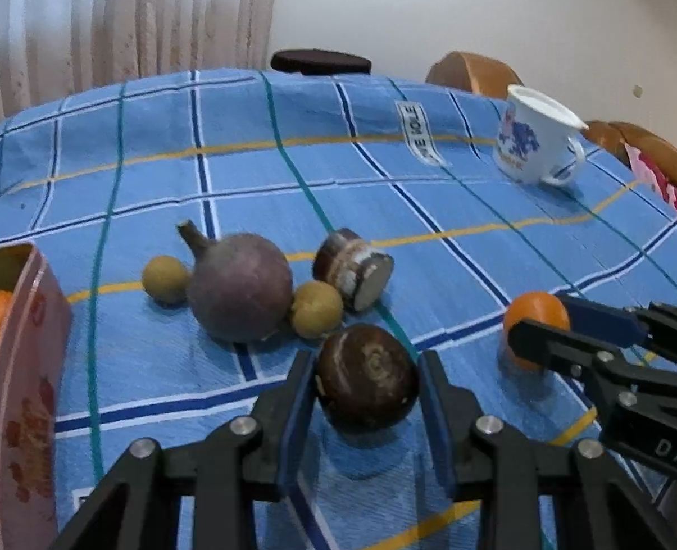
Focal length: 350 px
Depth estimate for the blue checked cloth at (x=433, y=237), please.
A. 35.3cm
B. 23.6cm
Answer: B. 23.6cm
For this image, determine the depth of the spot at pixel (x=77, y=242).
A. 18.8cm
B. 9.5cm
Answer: A. 18.8cm
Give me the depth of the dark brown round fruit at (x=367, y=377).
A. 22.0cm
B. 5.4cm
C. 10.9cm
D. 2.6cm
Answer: C. 10.9cm
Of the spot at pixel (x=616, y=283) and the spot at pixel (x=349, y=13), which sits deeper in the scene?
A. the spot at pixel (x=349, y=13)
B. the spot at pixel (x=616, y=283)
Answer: A. the spot at pixel (x=349, y=13)
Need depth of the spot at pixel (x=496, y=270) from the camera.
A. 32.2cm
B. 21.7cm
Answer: B. 21.7cm
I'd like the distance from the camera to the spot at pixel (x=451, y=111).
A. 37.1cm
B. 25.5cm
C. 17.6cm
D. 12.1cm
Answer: A. 37.1cm
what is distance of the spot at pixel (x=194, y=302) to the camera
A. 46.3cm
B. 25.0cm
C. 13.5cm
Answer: C. 13.5cm
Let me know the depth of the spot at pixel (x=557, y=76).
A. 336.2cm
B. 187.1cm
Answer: B. 187.1cm
